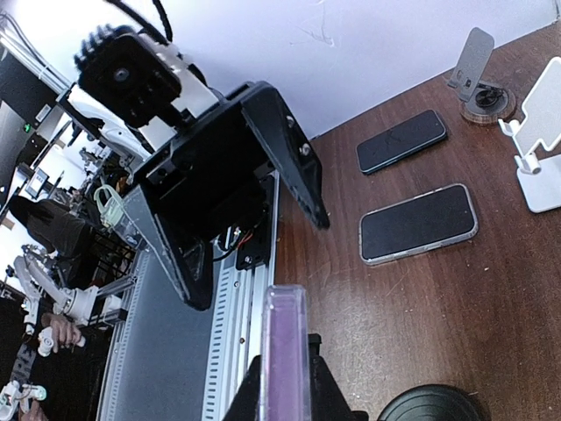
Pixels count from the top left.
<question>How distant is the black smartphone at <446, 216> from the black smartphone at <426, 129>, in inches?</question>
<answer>6.2 in</answer>
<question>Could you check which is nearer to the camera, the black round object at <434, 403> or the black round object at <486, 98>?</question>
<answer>the black round object at <434, 403></answer>
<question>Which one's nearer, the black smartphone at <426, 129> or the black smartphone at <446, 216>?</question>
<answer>the black smartphone at <446, 216></answer>
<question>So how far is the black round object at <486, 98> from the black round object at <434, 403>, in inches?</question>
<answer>15.9 in</answer>
